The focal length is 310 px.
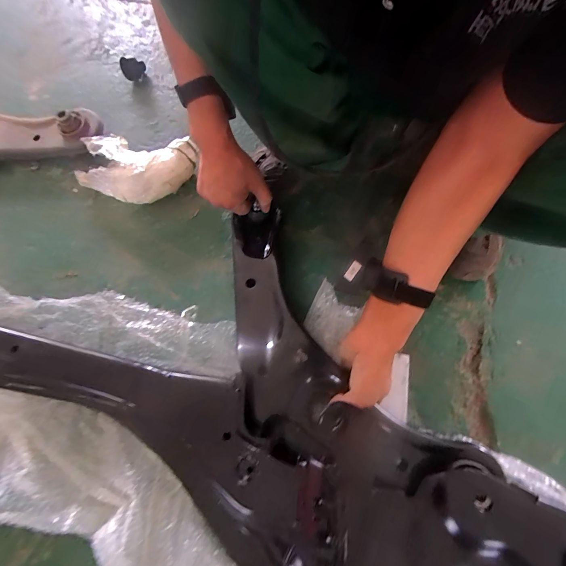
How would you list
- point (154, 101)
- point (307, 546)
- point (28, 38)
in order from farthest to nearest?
point (28, 38) → point (154, 101) → point (307, 546)

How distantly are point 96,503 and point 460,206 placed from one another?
23.10 inches

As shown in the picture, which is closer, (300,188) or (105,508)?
(105,508)

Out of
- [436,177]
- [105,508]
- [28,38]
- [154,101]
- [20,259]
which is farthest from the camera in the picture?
[28,38]

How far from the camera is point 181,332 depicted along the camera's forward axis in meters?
0.471

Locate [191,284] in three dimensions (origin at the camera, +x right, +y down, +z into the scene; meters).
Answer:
(-0.158, 0.003, 0.541)

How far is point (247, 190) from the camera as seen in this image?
1.511 feet

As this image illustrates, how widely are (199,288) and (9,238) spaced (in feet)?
1.244

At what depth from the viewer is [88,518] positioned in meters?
0.411

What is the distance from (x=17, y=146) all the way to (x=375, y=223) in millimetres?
706

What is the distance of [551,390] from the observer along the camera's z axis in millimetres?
462

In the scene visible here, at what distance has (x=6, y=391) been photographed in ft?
1.496

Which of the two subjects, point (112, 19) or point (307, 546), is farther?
point (112, 19)

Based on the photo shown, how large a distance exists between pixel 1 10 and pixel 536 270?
134.2 cm

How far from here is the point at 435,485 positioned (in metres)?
0.358

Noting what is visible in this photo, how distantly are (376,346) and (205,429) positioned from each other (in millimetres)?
408

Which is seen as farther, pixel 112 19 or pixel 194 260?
pixel 112 19

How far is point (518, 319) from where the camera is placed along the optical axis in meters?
0.497

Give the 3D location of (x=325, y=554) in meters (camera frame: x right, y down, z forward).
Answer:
(0.049, 0.318, 0.363)

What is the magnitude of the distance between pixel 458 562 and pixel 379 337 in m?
0.257

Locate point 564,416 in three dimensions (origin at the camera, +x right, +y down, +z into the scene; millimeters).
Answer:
(405, 192, 447)

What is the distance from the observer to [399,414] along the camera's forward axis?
0.462 m

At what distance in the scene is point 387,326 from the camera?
1.174ft
